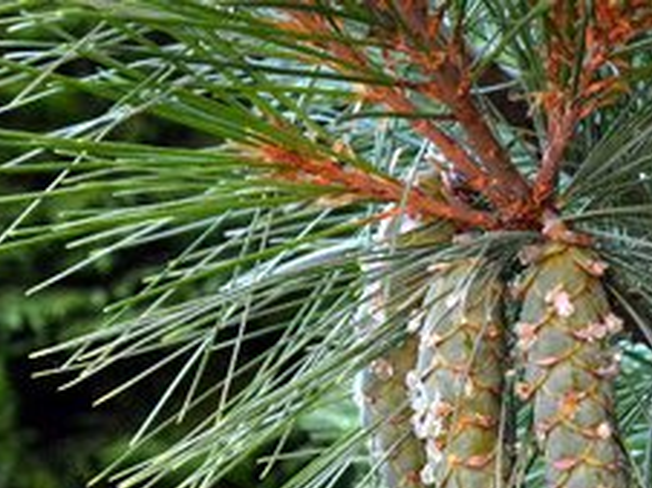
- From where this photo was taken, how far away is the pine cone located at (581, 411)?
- 85 centimetres
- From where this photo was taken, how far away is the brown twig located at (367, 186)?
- 89 centimetres
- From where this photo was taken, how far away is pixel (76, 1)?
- 80 centimetres
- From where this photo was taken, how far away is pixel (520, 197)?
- 88 centimetres
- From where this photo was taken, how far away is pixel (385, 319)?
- 90 centimetres
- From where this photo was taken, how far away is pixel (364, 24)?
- 85 centimetres
